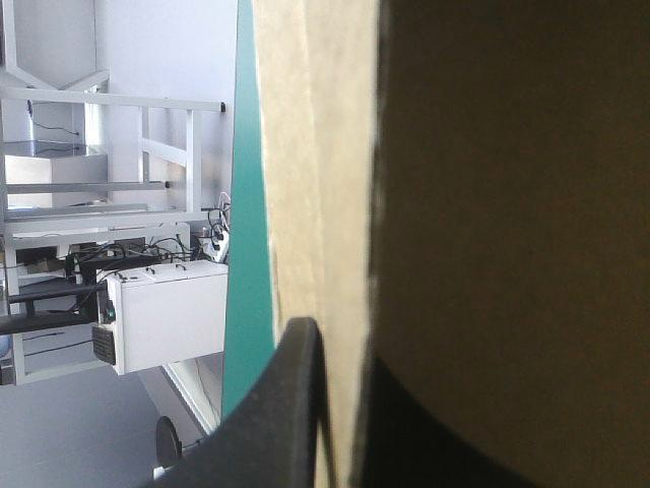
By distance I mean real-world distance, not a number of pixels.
Pixel <366, 391> and pixel <196, 313> sit about 2732 millimetres from each other.
The segment joining pixel <317, 394> and pixel <486, 470> has a length of 42 millimetres.
The straight-line distance between pixel <258, 397> and pixel <189, 297> is 2688 millimetres.
From the viewpoint of this photo, pixel <196, 313> is 2687 millimetres away.
Seen from the camera, pixel <366, 391> lies at a depth of 82 millimetres.
Relative to the camera, pixel <386, 467> sits at a depth of 62 millimetres.
The camera's distance to pixel <189, 297> comes out to 2653 millimetres.
When pixel <258, 397> and pixel <486, 470> are compared by distance to the camera, the closer is pixel <486, 470>.
